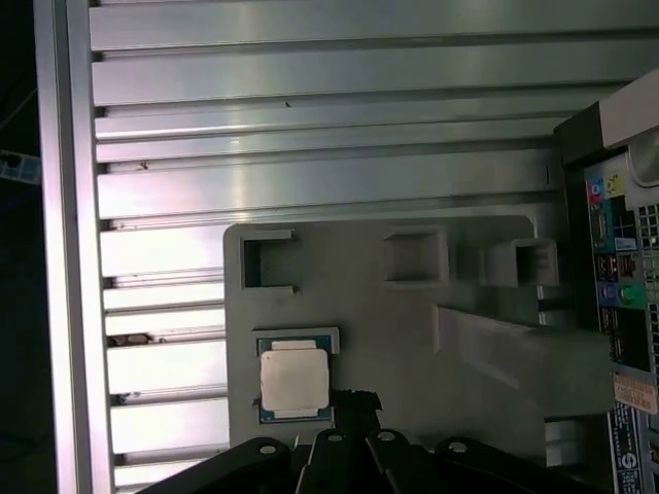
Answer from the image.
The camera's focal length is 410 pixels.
more distant: pixel (210, 325) or pixel (246, 449) = Pixel (210, 325).
distance camera to pixel (428, 464) = 10.1 cm.
camera-to-pixel (189, 375) distance = 27.7 cm.
pixel (374, 377) distance from viewpoint = 27.7 cm.
